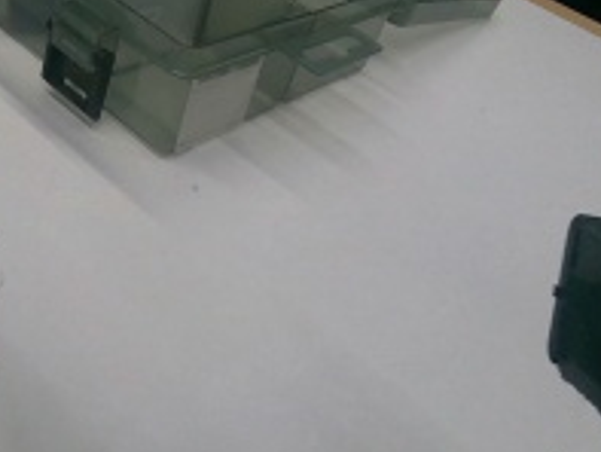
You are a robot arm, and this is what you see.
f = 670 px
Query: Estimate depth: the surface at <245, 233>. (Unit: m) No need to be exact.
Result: That's 0.20 m.
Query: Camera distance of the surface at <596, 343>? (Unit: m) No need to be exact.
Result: Approximately 0.09 m.
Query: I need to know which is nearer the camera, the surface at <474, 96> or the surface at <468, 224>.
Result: the surface at <468, 224>
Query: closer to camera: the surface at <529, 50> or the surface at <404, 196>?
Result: The surface at <404, 196> sits closer.
